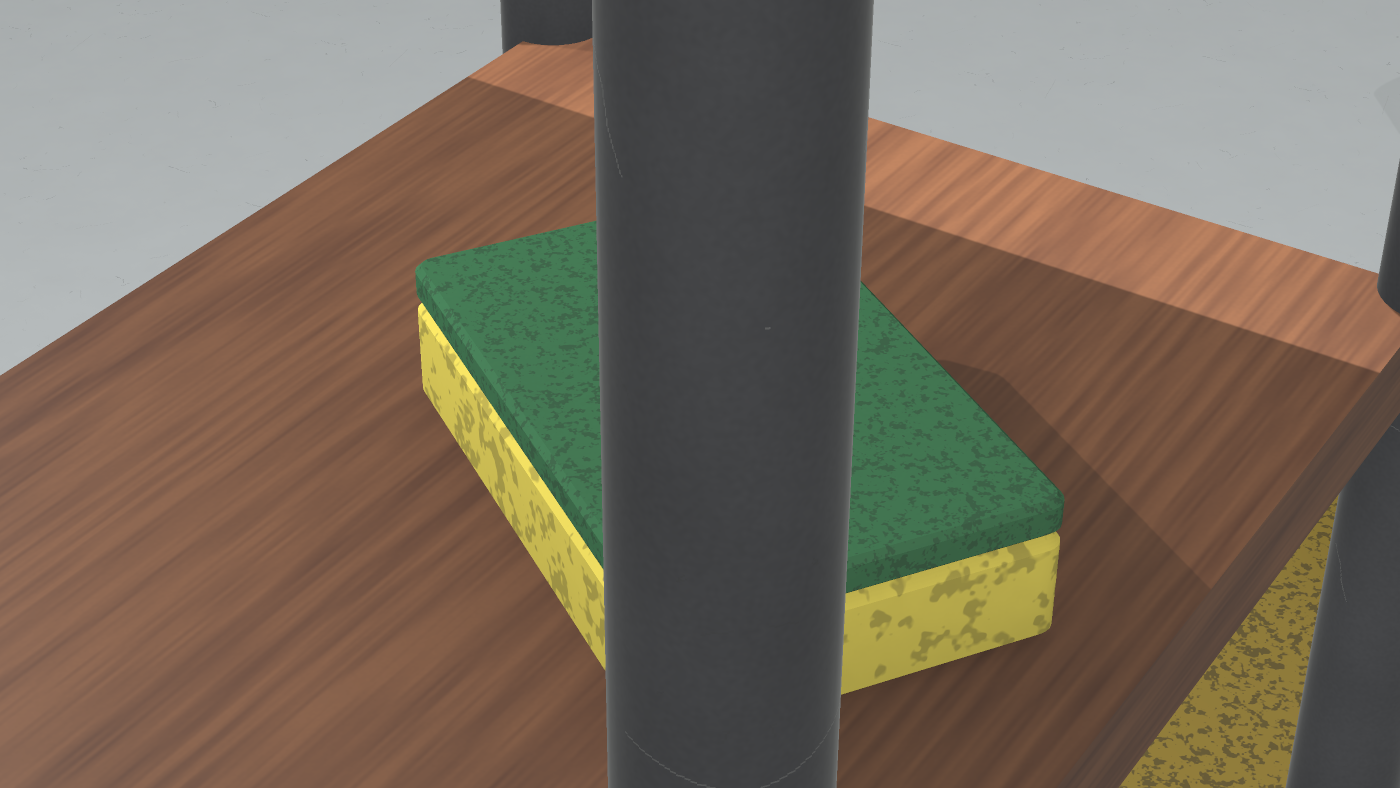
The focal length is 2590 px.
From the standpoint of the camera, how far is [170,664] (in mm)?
356

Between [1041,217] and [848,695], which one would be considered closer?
[848,695]

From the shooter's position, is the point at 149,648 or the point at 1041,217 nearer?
the point at 149,648

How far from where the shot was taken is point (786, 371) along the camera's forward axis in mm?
205

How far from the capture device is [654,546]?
0.708ft

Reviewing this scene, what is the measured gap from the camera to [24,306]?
237.9cm

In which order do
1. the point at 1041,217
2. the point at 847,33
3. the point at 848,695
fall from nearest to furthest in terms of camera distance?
the point at 847,33 < the point at 848,695 < the point at 1041,217

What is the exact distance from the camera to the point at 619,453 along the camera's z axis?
0.702ft

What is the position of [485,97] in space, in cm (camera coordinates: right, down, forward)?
(-4.1, -5.6, 49.1)

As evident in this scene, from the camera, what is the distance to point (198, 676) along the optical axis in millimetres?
354

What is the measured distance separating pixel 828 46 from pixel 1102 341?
0.240m

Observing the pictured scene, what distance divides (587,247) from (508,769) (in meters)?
0.094

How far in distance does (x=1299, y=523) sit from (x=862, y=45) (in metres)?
0.228

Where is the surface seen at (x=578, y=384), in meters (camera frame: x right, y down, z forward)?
(-0.017, -0.001, 0.369)

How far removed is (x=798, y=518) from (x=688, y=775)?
0.029 m

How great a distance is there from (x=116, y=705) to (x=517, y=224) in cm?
13.5

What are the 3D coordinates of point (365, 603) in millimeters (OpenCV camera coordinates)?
(-47, 30, 367)

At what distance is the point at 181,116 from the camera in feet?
8.793

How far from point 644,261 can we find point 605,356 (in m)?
0.013

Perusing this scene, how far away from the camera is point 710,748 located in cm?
22.6

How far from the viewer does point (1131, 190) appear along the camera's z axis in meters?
2.564

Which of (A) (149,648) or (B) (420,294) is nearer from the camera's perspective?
(A) (149,648)

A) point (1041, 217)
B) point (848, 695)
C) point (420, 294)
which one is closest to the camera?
point (848, 695)
